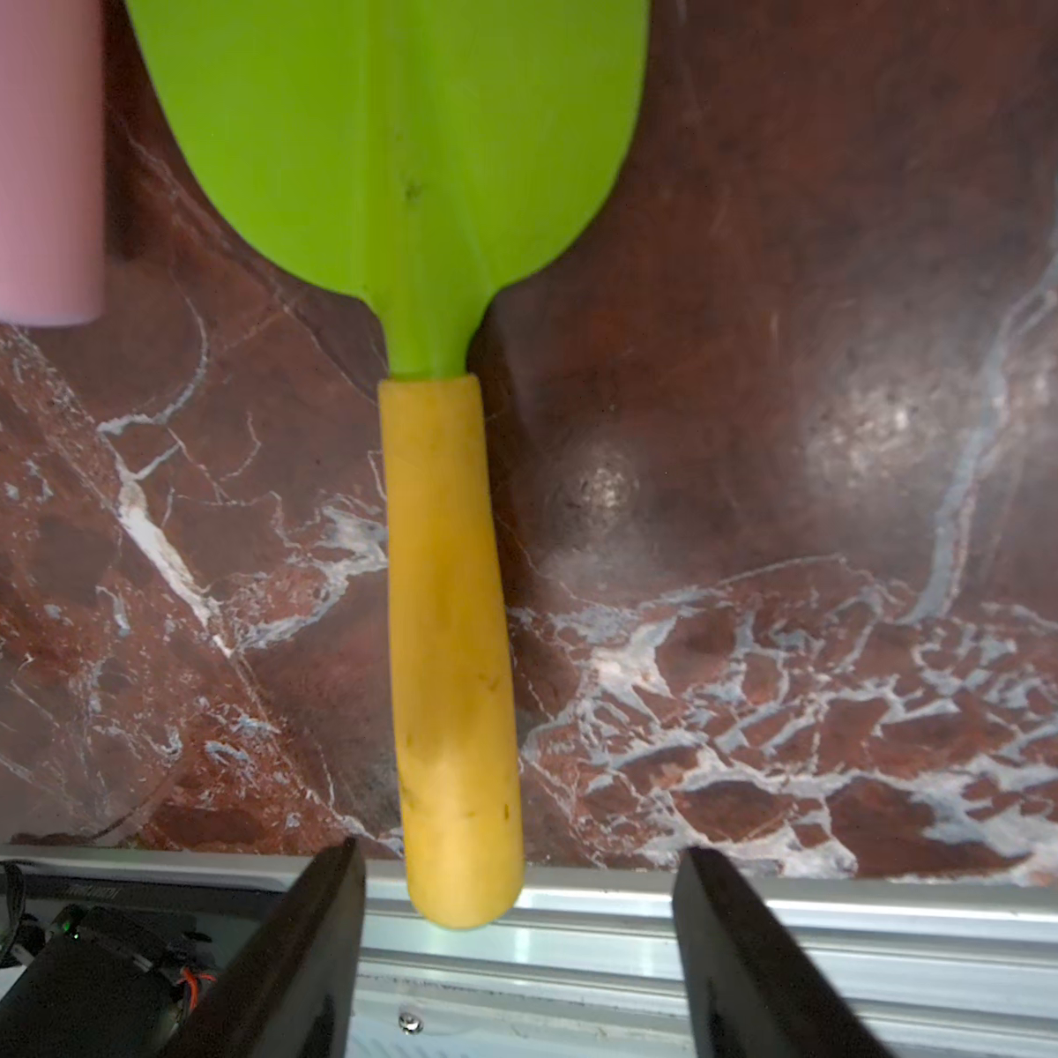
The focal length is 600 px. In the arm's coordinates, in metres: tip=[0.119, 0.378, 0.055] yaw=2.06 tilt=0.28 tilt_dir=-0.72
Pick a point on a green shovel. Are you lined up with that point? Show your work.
Green shovel: at (403, 141)
Spot straight below the gripper: (574, 661)
Offset right in the image ≈ -0.031 m
Offset up in the image ≈ 0.093 m
Image right, in the arm's axes = (cos(yaw), sin(yaw)) = (cos(2.06), sin(2.06)) = (-0.470, 0.883)
Image up, in the arm's axes = (-sin(yaw), cos(yaw)) = (-0.883, -0.470)
Move = offset right × image right + offset up × image up = -0.031 × (-0.470, 0.883) + 0.093 × (-0.883, -0.470) = (-0.068, -0.071) m
New position = tip + move = (0.119, 0.378) + (-0.068, -0.071) = (0.051, 0.307) m
Distance to move = √((-0.068)² + (-0.071)²) = 0.098 m
Lined up (within 0.02 m)? 0.098 ≥ 0.02, so no
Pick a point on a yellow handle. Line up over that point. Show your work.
Yellow handle: at (450, 655)
Spot straight below the gripper: (574, 661)
Offset right in the image ≈ -0.019 m
Offset up in the image ≈ 0.020 m
Image right, in the arm's axes = (cos(yaw), sin(yaw)) = (cos(2.06), sin(2.06)) = (-0.470, 0.883)
Image up, in the arm's axes = (-sin(yaw), cos(yaw)) = (-0.883, -0.470)
Move = offset right × image right + offset up × image up = -0.019 × (-0.470, 0.883) + 0.020 × (-0.883, -0.470) = (-0.009, -0.026) m
New position = tip + move = (0.119, 0.378) + (-0.009, -0.026) = (0.110, 0.352) m
Distance to move = √((-0.009)² + (-0.026)²) = 0.028 m
Lined up before moving (within 0.02 m)? 0.028 ≥ 0.02, so no
